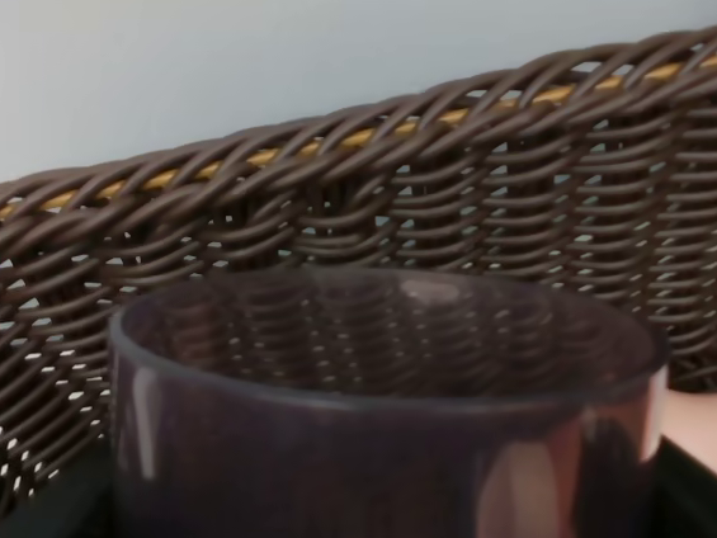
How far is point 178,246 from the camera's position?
0.189 meters

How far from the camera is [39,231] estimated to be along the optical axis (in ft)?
0.567

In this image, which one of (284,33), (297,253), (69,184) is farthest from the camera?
(284,33)

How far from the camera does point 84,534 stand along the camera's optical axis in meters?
0.106

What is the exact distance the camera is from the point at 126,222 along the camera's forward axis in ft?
0.577

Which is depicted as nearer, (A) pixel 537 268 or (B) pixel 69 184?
(B) pixel 69 184

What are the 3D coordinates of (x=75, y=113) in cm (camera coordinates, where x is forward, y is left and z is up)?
(25.9, 9.5, 5.2)

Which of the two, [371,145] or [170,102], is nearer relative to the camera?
[371,145]

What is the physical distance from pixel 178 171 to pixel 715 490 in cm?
12.7

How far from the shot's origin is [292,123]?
0.186m

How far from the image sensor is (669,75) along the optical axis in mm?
183

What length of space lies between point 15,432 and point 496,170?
0.148 m

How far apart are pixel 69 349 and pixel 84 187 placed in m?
0.051

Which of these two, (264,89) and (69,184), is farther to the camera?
(264,89)

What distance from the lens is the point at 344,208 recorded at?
0.632 feet

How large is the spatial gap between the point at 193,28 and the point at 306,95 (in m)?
0.043

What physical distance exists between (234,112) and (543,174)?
0.117 m

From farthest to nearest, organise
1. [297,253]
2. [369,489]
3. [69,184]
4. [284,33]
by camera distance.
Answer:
[284,33]
[297,253]
[69,184]
[369,489]

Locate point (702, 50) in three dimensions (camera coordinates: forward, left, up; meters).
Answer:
(0.185, -0.082, 0.052)

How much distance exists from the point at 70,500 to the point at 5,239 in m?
0.084

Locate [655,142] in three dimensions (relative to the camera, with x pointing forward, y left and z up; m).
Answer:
(0.195, -0.074, 0.032)

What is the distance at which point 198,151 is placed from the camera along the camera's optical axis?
18.1 centimetres

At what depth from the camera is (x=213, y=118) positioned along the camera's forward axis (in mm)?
265
